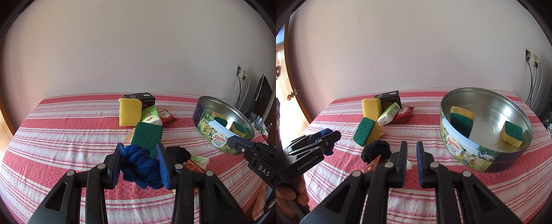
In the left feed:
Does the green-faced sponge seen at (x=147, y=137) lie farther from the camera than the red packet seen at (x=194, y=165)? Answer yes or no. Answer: yes
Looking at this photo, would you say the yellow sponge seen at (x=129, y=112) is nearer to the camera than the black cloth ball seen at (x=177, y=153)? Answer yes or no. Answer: no
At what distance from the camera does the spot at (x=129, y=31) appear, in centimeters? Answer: around 32.8 cm
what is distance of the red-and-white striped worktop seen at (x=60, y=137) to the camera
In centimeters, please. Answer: around 23.1 cm
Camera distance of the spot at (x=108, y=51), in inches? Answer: around 14.4 in
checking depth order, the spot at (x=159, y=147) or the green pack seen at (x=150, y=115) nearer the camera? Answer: the spot at (x=159, y=147)
